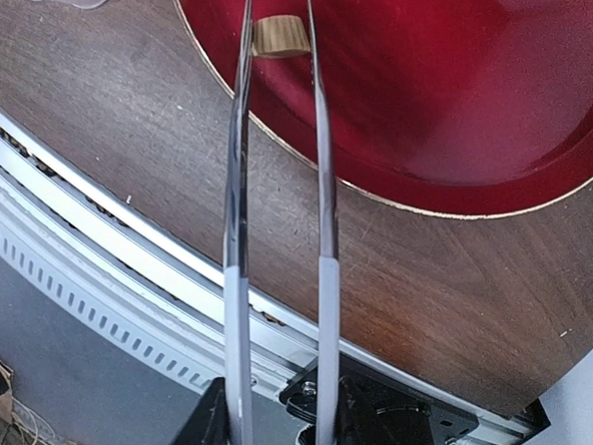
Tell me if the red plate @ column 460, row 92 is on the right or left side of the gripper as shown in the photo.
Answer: right
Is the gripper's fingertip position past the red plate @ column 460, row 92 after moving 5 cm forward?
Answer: no
